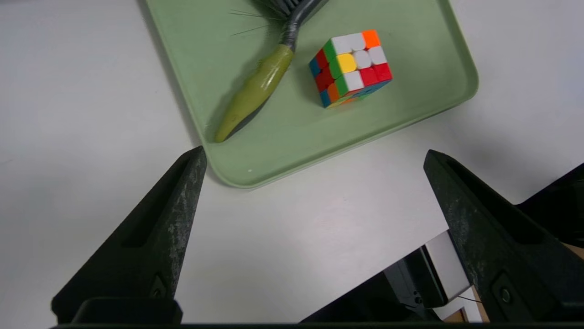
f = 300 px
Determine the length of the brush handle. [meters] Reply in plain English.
Roughly 0.117 m.

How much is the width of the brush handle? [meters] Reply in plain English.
That'd be about 0.025 m.

